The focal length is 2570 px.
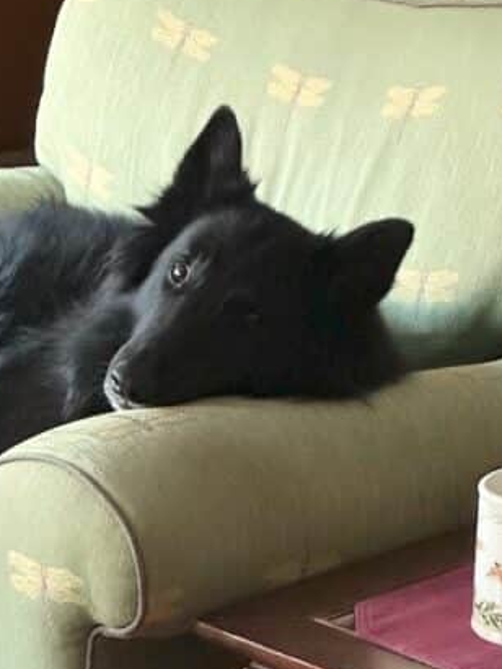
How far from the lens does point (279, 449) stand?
2.12 m

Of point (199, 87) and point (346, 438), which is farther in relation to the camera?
point (199, 87)

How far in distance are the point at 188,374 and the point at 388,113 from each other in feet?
1.53

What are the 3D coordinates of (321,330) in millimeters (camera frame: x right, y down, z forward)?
(62, -4, 2242)

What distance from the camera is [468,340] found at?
97.3 inches

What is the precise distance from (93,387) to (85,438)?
269 millimetres

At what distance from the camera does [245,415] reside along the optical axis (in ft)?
7.04

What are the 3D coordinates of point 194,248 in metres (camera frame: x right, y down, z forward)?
(-0.05, -0.08, 2.30)

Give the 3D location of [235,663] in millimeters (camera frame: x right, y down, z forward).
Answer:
(-13, 274, 2158)

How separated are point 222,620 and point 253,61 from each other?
84cm

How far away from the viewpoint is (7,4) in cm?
532

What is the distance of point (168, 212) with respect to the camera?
7.79ft

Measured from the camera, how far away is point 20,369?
2439 millimetres

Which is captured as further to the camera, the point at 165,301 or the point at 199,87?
the point at 199,87

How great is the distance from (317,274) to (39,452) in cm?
33

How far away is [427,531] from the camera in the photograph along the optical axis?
2.20 meters

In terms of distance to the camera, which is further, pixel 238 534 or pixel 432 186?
pixel 432 186

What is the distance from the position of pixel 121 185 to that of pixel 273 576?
0.80m

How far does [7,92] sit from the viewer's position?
5394mm

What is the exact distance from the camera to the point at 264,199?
2.63 m

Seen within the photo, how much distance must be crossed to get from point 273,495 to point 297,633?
153mm
